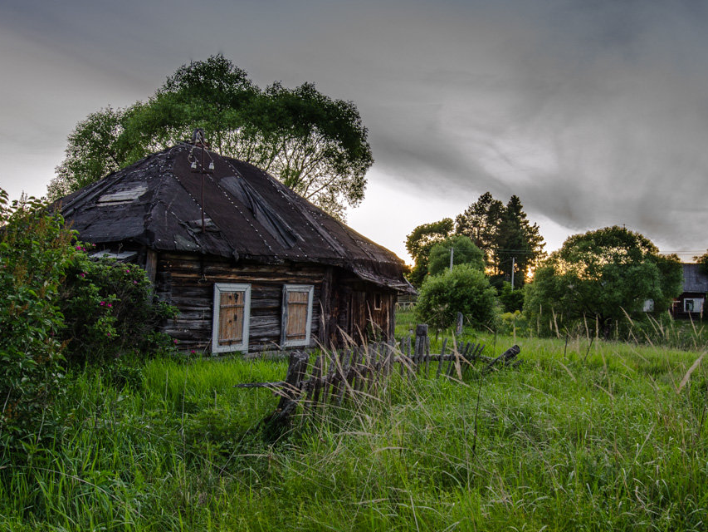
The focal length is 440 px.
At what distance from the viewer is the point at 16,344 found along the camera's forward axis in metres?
2.76

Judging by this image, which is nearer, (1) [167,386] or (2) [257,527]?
(2) [257,527]

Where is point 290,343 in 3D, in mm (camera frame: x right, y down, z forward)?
(-1591, 1915, 10716)

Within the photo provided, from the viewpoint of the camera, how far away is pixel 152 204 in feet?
30.3

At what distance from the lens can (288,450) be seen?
3383 mm

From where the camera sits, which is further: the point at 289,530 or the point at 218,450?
the point at 218,450

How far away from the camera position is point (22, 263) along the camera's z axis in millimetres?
2912

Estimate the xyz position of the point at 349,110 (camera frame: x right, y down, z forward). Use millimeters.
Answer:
(-343, -9563, 26851)

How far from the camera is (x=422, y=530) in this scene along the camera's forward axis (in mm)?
2221

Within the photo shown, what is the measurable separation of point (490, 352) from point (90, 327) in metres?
7.59

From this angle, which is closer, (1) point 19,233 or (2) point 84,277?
(1) point 19,233

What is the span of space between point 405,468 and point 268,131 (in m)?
22.5

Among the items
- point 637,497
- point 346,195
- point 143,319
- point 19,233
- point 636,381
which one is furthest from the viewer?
point 346,195

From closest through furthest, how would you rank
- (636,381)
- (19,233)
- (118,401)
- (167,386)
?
(19,233)
(118,401)
(167,386)
(636,381)

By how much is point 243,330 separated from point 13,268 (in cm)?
699

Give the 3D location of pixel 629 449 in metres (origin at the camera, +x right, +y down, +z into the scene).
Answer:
(1.86, 1.24, 3.07)

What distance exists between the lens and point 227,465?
327cm

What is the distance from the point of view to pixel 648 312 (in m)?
24.5

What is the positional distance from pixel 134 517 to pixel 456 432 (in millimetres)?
2251

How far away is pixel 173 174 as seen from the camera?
1078cm

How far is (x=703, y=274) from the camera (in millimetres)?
45205

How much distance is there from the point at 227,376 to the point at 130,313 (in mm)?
2160

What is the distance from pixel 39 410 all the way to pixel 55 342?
1.56 feet
